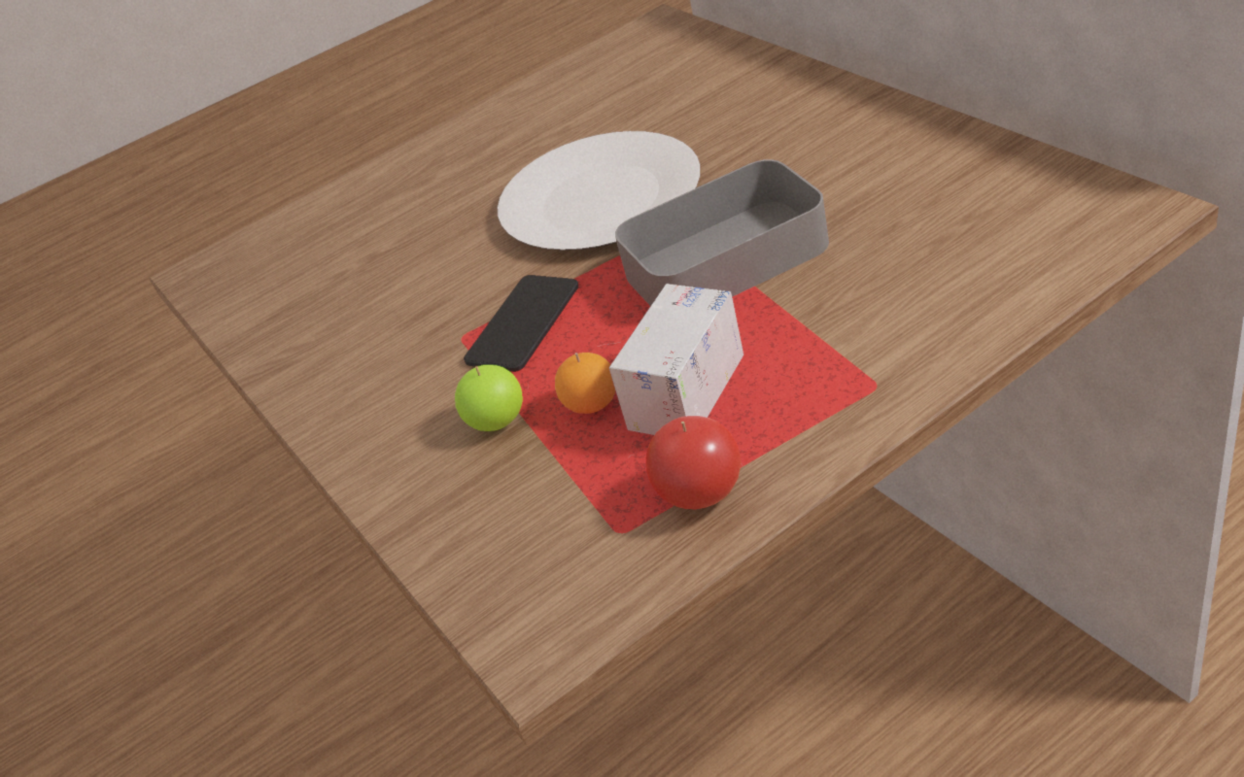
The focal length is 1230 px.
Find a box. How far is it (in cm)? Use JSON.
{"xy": [677, 357], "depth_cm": 110.3}
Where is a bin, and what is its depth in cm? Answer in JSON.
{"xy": [722, 227], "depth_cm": 137.9}
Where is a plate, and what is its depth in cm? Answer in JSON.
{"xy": [595, 187], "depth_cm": 150.1}
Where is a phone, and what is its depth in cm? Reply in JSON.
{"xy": [522, 322], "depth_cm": 131.9}
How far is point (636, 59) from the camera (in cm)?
174.5
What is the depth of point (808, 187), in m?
1.312
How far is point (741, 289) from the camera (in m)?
1.285
